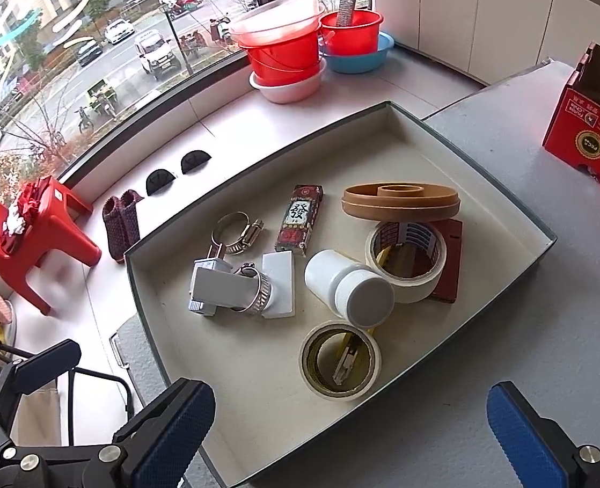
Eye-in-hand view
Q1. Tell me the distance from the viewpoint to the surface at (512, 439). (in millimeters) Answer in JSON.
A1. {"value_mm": 70}

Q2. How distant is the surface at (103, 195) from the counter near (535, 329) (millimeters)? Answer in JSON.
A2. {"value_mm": 1586}

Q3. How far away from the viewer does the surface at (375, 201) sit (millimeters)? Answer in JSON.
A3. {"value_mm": 200}

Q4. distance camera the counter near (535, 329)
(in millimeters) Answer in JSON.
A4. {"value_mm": 193}

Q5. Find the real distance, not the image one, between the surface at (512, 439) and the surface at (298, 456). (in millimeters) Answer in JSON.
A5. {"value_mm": 156}

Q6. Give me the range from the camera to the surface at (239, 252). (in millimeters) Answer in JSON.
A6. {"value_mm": 273}

